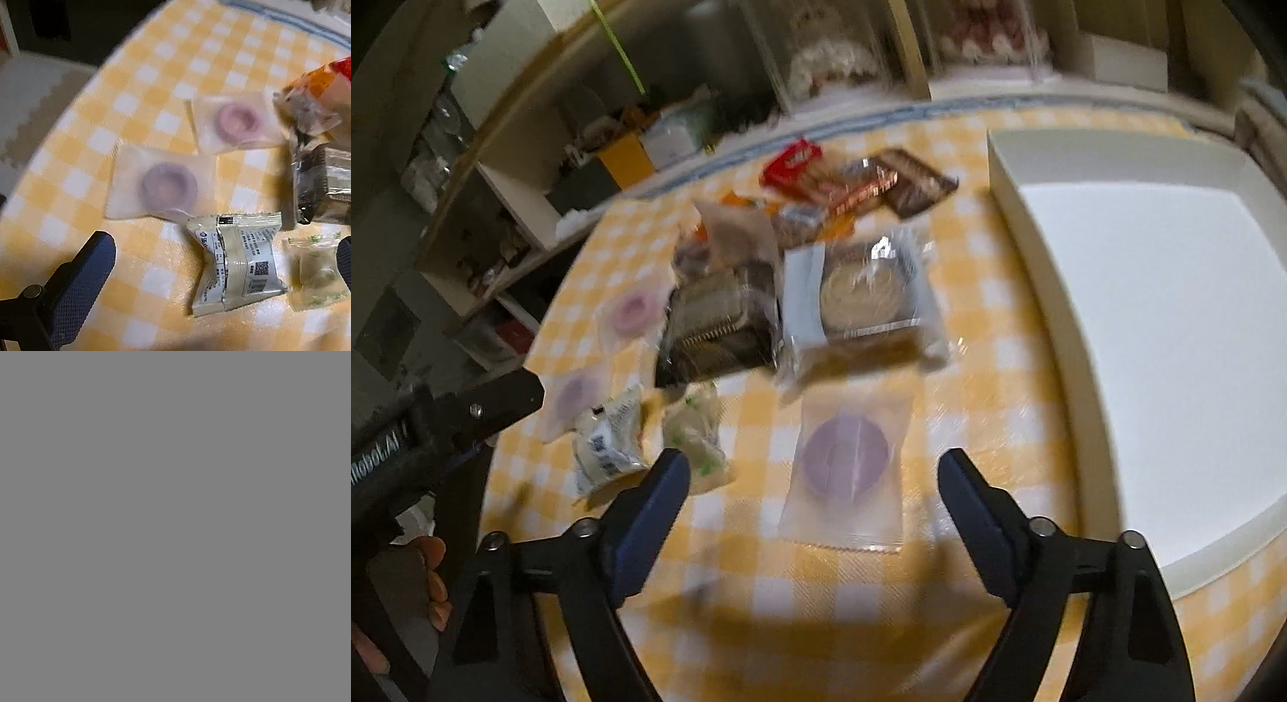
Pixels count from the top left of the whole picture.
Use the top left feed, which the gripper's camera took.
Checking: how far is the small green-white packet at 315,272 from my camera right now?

0.205 meters

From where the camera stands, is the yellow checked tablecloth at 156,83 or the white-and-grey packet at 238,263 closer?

The white-and-grey packet

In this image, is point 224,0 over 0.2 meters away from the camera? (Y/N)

Y

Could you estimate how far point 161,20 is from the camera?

0.335 meters

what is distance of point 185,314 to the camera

0.204 meters

